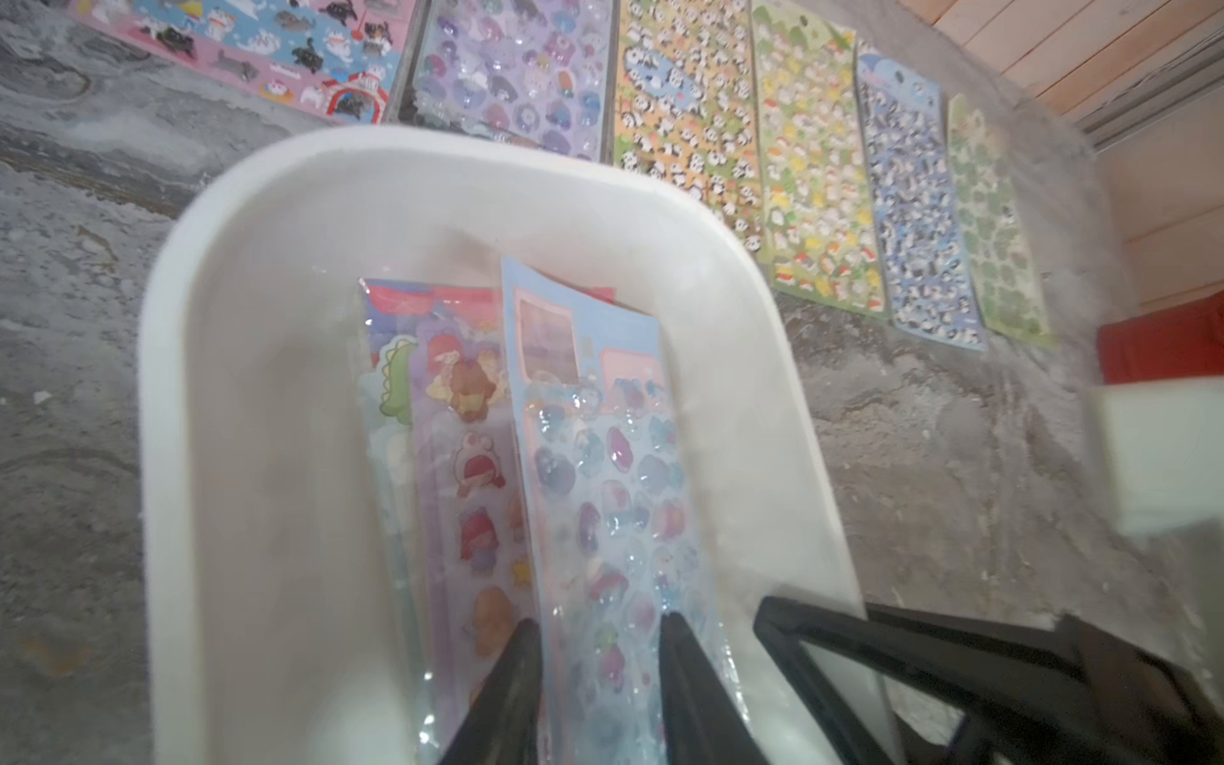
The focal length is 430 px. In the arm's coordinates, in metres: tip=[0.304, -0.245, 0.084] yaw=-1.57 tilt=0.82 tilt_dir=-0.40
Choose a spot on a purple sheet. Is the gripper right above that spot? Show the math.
Purple sheet: pixel (463, 431)
Where the gripper would land: (528, 587)
Offset right in the picture ≈ -0.029 m
Offset up in the picture ≈ 0.048 m
Picture right, in the arm's axes = (cos(yaw), sin(yaw)) = (cos(-1.57), sin(-1.57)) = (0.001, -1.000)
Picture up, in the arm's axes = (-sin(yaw), cos(yaw)) = (1.000, 0.001)
Move = offset right · picture right + offset up · picture up = -0.029 · (0.001, -1.000) + 0.048 · (1.000, 0.001) = (0.048, 0.029) m
Target = tip + move = (0.304, -0.245) + (0.048, 0.029) = (0.352, -0.216) m
Distance to move = √(0.048² + 0.029²) = 0.056 m
Lined up (within 0.02 m)? 0.056 ≥ 0.02, so no
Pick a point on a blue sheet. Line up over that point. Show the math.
Blue sheet: pixel (597, 463)
Where the gripper would land: (528, 587)
Offset right in the picture ≈ 0.015 m
Offset up in the picture ≈ 0.040 m
Picture right, in the arm's axes = (cos(yaw), sin(yaw)) = (cos(-1.57), sin(-1.57)) = (0.001, -1.000)
Picture up, in the arm's axes = (-sin(yaw), cos(yaw)) = (1.000, 0.001)
Move = offset right · picture right + offset up · picture up = 0.015 · (0.001, -1.000) + 0.040 · (1.000, 0.001) = (0.040, -0.015) m
Target = tip + move = (0.304, -0.245) + (0.040, -0.015) = (0.344, -0.260) m
Distance to move = √(0.040² + (-0.015)²) = 0.043 m
Lined up to begin with (within 0.02 m)? 0.043 ≥ 0.02, so no
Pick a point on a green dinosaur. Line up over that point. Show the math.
Green dinosaur: pixel (393, 387)
Where the gripper would land: (528, 587)
Offset right in the picture ≈ -0.051 m
Offset up in the picture ≈ 0.060 m
Picture right, in the arm's axes = (cos(yaw), sin(yaw)) = (cos(-1.57), sin(-1.57)) = (0.001, -1.000)
Picture up, in the arm's axes = (-sin(yaw), cos(yaw)) = (1.000, 0.001)
Move = offset right · picture right + offset up · picture up = -0.051 · (0.001, -1.000) + 0.060 · (1.000, 0.001) = (0.060, 0.051) m
Target = tip + move = (0.304, -0.245) + (0.060, 0.051) = (0.364, -0.194) m
Distance to move = √(0.060² + 0.051²) = 0.079 m
Lined up to begin with (within 0.02 m)? 0.079 ≥ 0.02, so no
